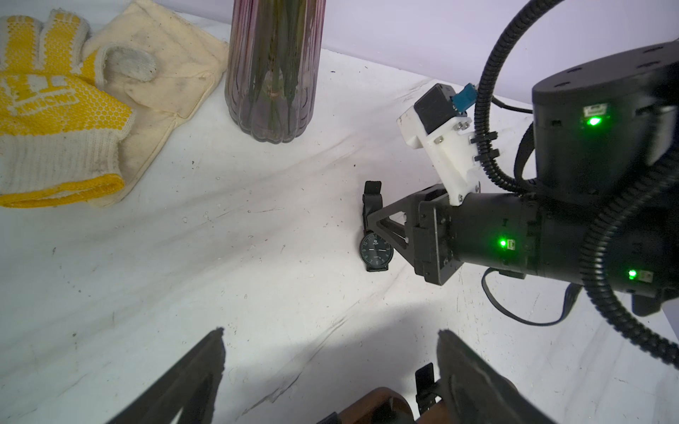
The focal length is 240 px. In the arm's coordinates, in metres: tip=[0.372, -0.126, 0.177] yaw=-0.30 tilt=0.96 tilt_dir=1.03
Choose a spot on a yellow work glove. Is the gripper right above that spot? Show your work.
Yellow work glove: pixel (64, 124)
Going straight down, the gripper lands at: (281, 337)
Gap right in the picture ~ -0.206 m
Gap up in the picture ~ 0.159 m
Picture right, in the arm's axes = (cos(yaw), sin(yaw)) = (cos(-0.30), sin(-0.30)) = (0.955, -0.296)
Picture up, in the arm's axes = (-sin(yaw), cos(yaw)) = (0.296, 0.955)
Move = gap right * picture right + gap up * picture up = -0.206 * (0.955, -0.296) + 0.159 * (0.296, 0.955) = (-0.150, 0.213) m
New position = tip + move = (0.372, -0.126) + (-0.150, 0.213) = (0.222, 0.087) m
Distance to move = sqrt((-0.150)**2 + 0.213**2) = 0.261 m
Lined up (within 0.02 m)? 0.261 >= 0.02, so no
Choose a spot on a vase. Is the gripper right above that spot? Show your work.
Vase: pixel (277, 28)
Going straight down, the gripper lands at: (281, 337)
Gap right in the picture ~ -0.041 m
Gap up in the picture ~ 0.213 m
Picture right, in the arm's axes = (cos(yaw), sin(yaw)) = (cos(-0.30), sin(-0.30)) = (0.955, -0.296)
Picture up, in the arm's axes = (-sin(yaw), cos(yaw)) = (0.296, 0.955)
Move = gap right * picture right + gap up * picture up = -0.041 * (0.955, -0.296) + 0.213 * (0.296, 0.955) = (0.024, 0.216) m
New position = tip + move = (0.372, -0.126) + (0.024, 0.216) = (0.396, 0.090) m
Distance to move = sqrt(0.024**2 + 0.216**2) = 0.217 m
Lined up (within 0.02 m)? 0.217 >= 0.02, so no
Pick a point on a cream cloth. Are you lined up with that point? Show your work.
Cream cloth: pixel (192, 56)
Going straight down, the gripper lands at: (281, 337)
Gap right in the picture ~ -0.139 m
Gap up in the picture ~ 0.293 m
Picture right, in the arm's axes = (cos(yaw), sin(yaw)) = (cos(-0.30), sin(-0.30)) = (0.955, -0.296)
Picture up, in the arm's axes = (-sin(yaw), cos(yaw)) = (0.296, 0.955)
Move = gap right * picture right + gap up * picture up = -0.139 * (0.955, -0.296) + 0.293 * (0.296, 0.955) = (-0.046, 0.321) m
New position = tip + move = (0.372, -0.126) + (-0.046, 0.321) = (0.326, 0.195) m
Distance to move = sqrt((-0.046)**2 + 0.321**2) = 0.324 m
Lined up (within 0.02 m)? 0.324 >= 0.02, so no
